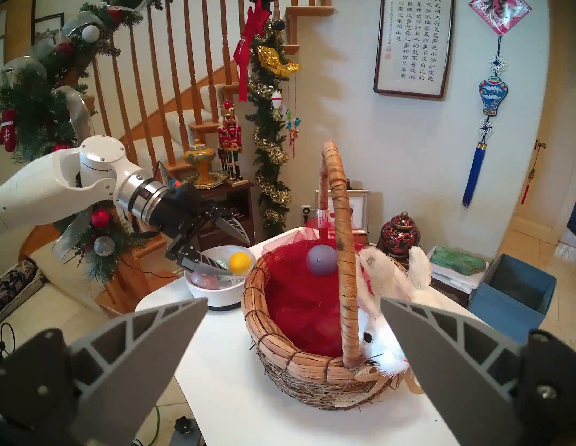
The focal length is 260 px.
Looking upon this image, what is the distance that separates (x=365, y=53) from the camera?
4.141 ft

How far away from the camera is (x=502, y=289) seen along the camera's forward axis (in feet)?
4.236

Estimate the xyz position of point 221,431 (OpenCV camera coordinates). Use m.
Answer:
(-0.080, 0.246, 0.271)

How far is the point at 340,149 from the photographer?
1541 millimetres

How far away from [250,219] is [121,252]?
62.3 centimetres

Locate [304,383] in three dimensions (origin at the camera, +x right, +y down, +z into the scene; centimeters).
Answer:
(1.6, 16.3, 24.7)

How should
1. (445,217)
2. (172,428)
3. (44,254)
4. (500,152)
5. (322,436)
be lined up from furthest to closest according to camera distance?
1. (44,254)
2. (445,217)
3. (500,152)
4. (172,428)
5. (322,436)

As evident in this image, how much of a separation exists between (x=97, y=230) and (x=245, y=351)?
2.871 feet

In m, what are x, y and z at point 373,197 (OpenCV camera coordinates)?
(0.527, -0.161, 1.589)

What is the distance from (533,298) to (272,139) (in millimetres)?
1661

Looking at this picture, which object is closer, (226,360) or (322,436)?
(322,436)

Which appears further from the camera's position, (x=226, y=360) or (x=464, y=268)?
(x=464, y=268)

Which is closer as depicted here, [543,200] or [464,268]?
[464,268]

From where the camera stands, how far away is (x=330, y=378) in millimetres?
220

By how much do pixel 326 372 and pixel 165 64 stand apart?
1480 mm

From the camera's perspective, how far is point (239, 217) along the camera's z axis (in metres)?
1.357

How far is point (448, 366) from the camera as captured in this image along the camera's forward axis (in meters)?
0.063

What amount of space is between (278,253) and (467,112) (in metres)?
1.301

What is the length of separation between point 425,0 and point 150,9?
50.64 inches

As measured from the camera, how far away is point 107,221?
2.951 feet

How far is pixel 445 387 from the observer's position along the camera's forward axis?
63 millimetres

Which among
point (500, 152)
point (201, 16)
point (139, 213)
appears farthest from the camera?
point (201, 16)

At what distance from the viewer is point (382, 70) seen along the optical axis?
1259 millimetres
